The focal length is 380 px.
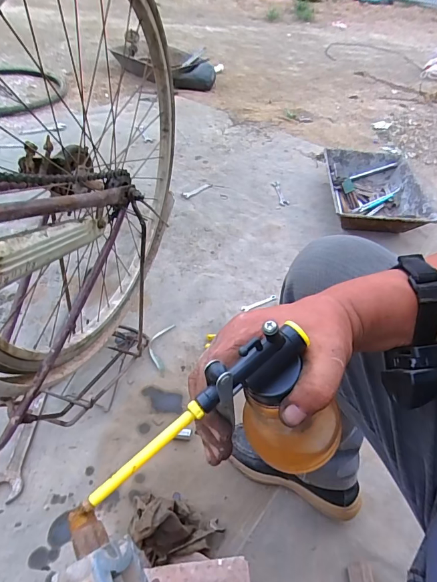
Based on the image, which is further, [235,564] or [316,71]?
[316,71]

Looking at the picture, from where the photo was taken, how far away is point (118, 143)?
1.721 m

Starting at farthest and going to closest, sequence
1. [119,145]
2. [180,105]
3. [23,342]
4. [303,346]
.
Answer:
[180,105] → [119,145] → [23,342] → [303,346]

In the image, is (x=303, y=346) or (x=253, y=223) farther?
(x=253, y=223)

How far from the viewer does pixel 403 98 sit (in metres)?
2.034

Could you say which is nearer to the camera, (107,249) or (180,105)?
(107,249)

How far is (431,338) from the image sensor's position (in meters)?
0.311

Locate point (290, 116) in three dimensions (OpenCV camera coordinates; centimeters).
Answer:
(38.0, -91.6, 197.2)

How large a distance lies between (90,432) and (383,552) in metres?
0.581

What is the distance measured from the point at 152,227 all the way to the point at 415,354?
73.9cm

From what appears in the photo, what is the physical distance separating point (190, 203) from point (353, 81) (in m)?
1.628

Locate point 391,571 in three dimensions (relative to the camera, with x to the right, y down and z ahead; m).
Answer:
(0.290, 0.470, 0.629)

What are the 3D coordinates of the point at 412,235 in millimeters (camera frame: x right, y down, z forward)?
(669, -192, 1296)

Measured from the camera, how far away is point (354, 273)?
0.385 meters

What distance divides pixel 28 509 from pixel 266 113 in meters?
1.951

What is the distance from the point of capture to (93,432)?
2.520 feet

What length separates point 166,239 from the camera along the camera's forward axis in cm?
122.7

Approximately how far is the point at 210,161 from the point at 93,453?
4.121 feet

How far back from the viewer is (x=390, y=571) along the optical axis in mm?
629

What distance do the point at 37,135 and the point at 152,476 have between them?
5.236 feet

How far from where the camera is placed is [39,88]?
79.61 inches

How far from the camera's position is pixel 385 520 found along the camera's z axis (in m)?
0.673

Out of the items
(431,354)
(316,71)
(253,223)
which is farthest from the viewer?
(316,71)
